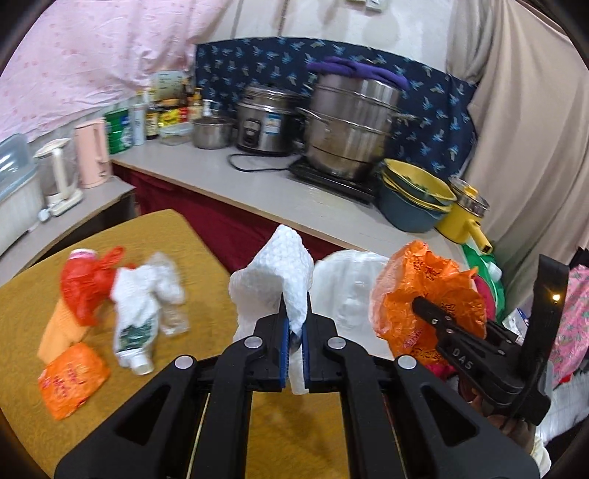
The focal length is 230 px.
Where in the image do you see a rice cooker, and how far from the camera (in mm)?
[265, 122], 719 mm

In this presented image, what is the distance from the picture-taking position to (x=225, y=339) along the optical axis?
29.4cm

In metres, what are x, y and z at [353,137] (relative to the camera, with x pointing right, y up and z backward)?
(0.158, 0.275, -0.558)

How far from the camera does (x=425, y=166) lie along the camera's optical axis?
0.757 m

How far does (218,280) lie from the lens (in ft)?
1.237

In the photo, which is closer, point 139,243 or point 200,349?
point 200,349

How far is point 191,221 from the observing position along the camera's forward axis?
75.8 cm

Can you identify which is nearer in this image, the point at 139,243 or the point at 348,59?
the point at 139,243

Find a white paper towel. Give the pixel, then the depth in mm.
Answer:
(274, 284), 121 mm

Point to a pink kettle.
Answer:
(92, 153)

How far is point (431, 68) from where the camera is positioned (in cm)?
58.8

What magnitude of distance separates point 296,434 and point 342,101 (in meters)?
0.687

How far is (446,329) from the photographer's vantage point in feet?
0.443

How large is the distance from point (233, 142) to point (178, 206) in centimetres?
35.6

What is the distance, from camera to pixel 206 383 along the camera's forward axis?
6.0 cm

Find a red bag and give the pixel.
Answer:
(85,284)

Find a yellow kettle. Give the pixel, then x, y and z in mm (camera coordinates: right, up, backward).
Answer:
[468,217], at (524, 64, -543)

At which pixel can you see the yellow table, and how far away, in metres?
(177, 240), 0.431 metres

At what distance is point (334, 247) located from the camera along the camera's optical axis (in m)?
0.522

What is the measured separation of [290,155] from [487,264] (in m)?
0.928

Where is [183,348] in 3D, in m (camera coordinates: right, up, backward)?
(-0.158, -0.154, -0.265)

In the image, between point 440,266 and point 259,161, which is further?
point 259,161

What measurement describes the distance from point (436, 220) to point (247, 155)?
2.197ft
